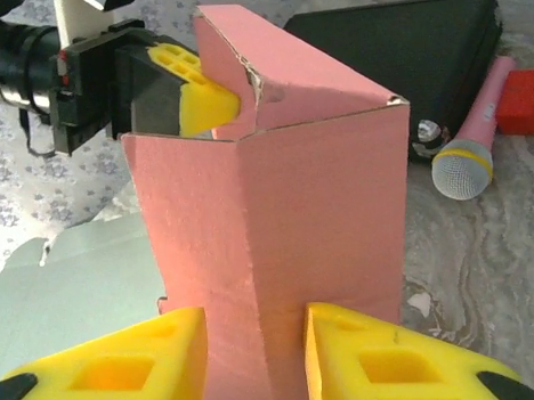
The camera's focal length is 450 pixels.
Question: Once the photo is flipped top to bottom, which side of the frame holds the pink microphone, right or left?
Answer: right

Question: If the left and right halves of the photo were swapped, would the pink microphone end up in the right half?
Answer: no

